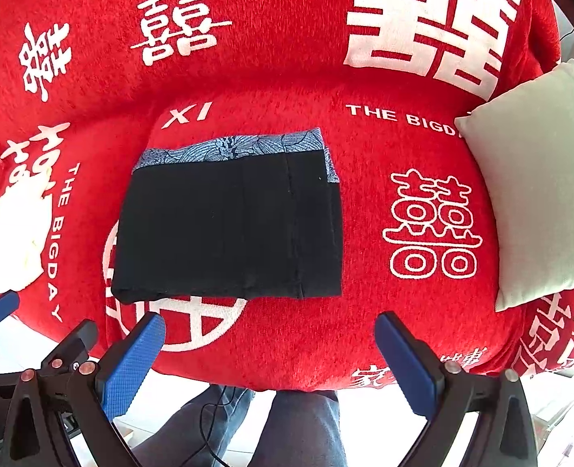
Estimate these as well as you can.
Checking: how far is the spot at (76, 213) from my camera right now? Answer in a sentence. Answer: The spot at (76, 213) has a depth from the camera of 0.360 m.
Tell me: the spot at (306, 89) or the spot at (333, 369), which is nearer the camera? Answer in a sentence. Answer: Out of the spot at (306, 89) and the spot at (333, 369), closest to the camera is the spot at (333, 369).
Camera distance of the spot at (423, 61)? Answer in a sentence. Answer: By my estimate, the spot at (423, 61) is 0.318 m from the camera.
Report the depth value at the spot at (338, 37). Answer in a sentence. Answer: Along the camera's viewing axis, the spot at (338, 37) is 0.300 m out.
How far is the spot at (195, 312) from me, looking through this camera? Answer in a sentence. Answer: From the viewpoint of this photo, the spot at (195, 312) is 0.317 m away.
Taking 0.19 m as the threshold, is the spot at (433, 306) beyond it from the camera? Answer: yes
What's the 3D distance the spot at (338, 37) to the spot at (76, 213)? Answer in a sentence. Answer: distance from the spot at (338, 37) to the spot at (76, 213) is roughly 0.566 m
